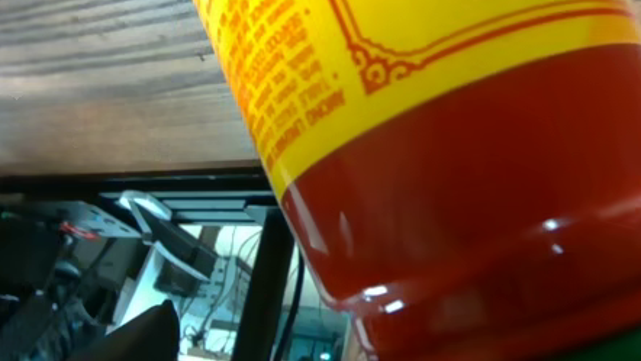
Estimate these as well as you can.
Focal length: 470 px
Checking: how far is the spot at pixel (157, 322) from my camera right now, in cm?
That's 8.9cm.
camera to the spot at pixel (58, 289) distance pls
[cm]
Its depth is about 41.5cm.
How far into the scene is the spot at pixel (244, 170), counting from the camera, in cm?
It's about 33.3cm away.
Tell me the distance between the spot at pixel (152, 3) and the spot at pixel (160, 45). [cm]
My estimate is 2.8cm.
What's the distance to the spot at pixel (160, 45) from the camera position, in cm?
Roughly 23.2cm from the viewpoint.
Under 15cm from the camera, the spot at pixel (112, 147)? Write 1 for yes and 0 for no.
0
